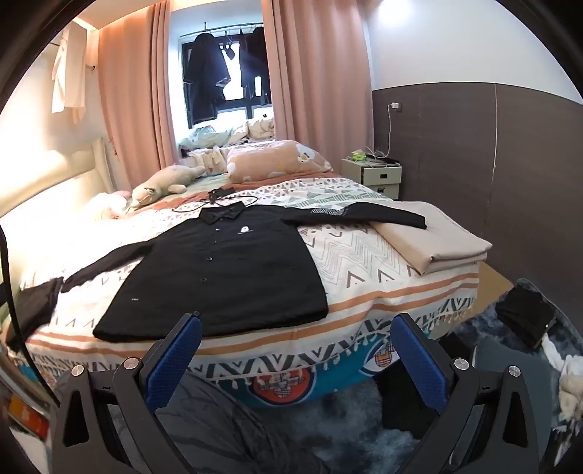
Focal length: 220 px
What distance is pixel (199, 105) from the camera at?

1734 mm

Which one is farther, camera-wise: pixel (482, 326) or pixel (250, 101)?

pixel (250, 101)

between pixel (368, 372) and pixel (387, 102) which is further from camera

pixel (387, 102)

Judge whether pixel (210, 281) lies more than 370 mm away from the camera.

yep

distance from pixel (199, 105) to pixel (220, 202)?

1489 mm

If you stretched a string from pixel (210, 281) straight to pixel (368, 372), how long would it be?

457 mm

Tell me the distance from the viewpoint to pixel (220, 202).

1052 mm

